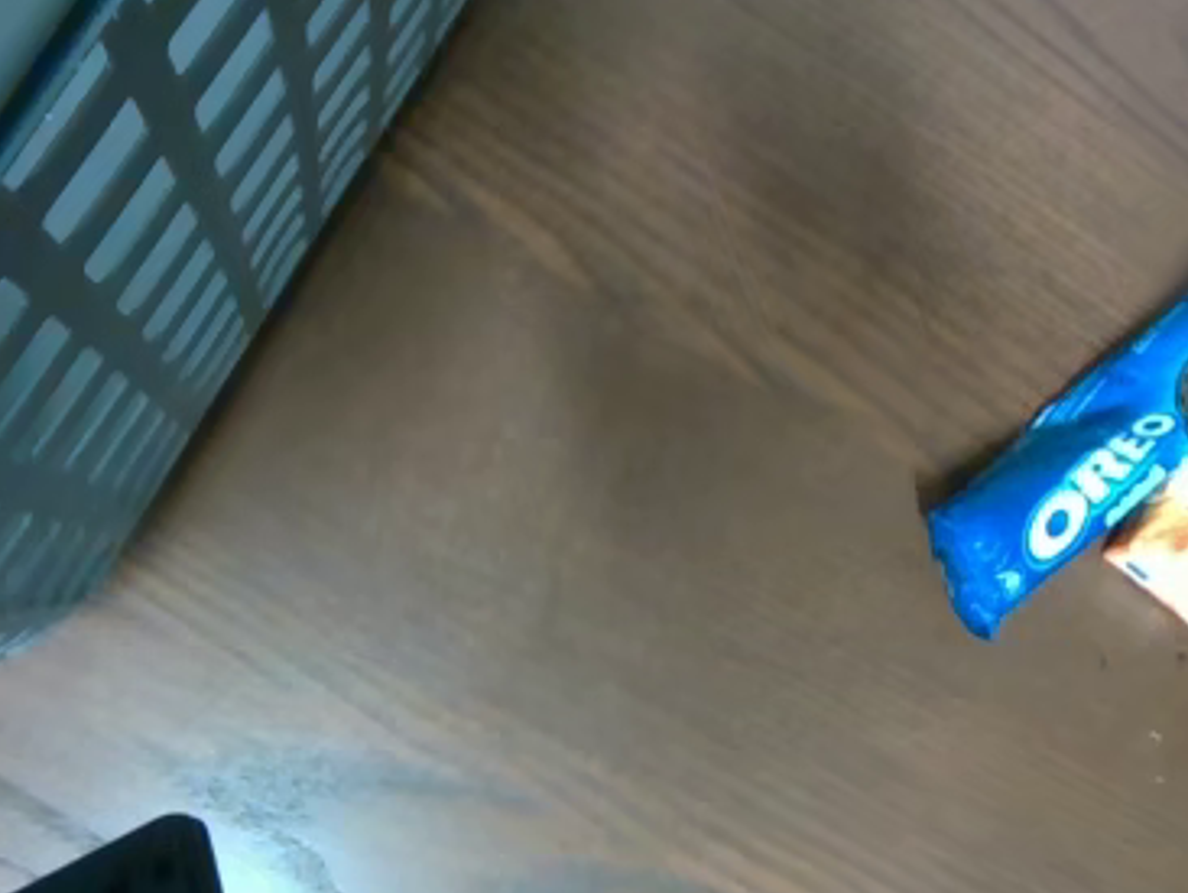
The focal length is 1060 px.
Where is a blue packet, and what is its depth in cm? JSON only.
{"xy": [1114, 433], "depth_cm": 41.4}
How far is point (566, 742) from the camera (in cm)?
38.4
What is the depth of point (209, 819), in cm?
35.3
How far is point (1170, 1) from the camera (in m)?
0.490
